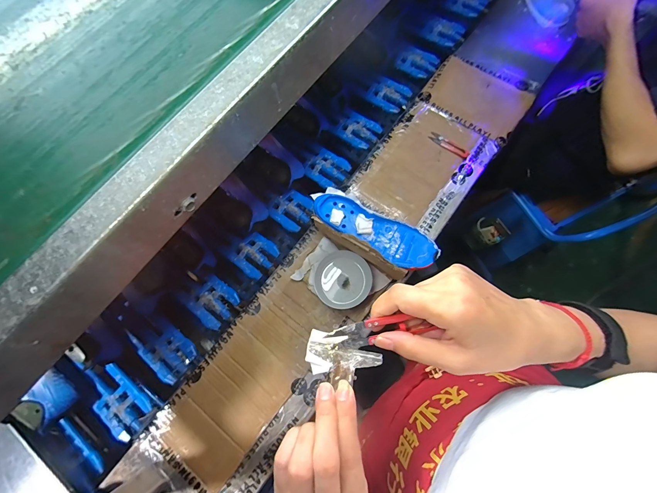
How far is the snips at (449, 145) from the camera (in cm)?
70.0
